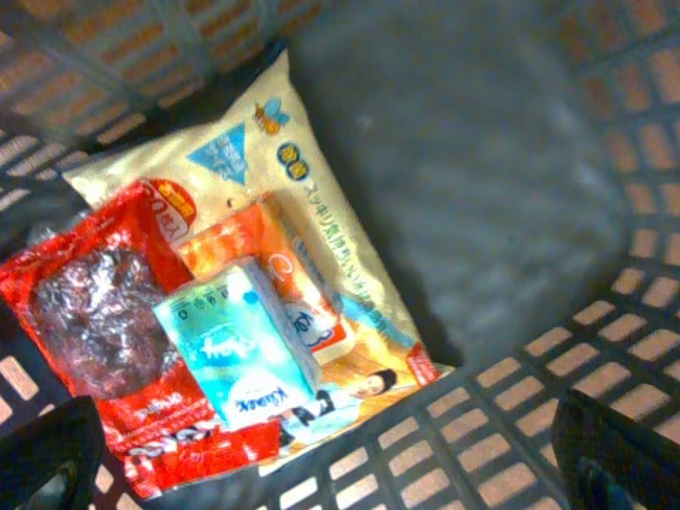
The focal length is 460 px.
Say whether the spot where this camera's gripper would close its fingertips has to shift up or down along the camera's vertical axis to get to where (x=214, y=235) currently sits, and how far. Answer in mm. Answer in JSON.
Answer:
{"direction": "up", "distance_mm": 44}

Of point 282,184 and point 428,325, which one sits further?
point 428,325

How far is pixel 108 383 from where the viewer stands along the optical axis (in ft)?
0.801

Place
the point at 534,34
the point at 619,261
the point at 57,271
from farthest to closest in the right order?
the point at 619,261, the point at 534,34, the point at 57,271

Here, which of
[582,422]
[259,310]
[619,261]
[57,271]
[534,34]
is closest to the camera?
[582,422]

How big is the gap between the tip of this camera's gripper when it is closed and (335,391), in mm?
170

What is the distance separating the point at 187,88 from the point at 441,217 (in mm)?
162

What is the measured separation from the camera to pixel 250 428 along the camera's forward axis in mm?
255

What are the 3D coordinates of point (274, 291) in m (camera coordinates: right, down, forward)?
(-0.032, 0.018, 0.225)

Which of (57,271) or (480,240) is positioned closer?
(57,271)

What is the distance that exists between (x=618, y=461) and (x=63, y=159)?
0.247 m

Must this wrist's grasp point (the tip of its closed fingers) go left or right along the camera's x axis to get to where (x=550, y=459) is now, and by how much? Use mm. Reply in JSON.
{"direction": "right", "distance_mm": 100}

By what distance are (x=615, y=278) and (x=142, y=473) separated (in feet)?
1.036

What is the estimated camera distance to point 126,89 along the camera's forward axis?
0.635ft

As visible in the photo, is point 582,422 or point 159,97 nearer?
point 582,422

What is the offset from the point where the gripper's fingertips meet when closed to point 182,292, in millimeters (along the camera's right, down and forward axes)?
(-70, -17, 115)

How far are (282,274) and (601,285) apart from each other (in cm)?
20.7

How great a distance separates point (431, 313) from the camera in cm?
29.7

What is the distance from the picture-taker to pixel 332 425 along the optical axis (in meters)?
0.267

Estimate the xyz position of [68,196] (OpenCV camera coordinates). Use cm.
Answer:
(-15.0, -3.3, 25.0)

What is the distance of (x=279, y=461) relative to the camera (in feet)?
0.909

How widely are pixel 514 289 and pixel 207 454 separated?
214mm

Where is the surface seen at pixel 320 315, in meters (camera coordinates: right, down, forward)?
(-0.010, 0.030, 0.232)

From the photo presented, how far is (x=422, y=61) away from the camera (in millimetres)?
268

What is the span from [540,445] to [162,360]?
0.643ft

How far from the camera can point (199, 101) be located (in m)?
0.240

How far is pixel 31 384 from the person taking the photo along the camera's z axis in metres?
0.252
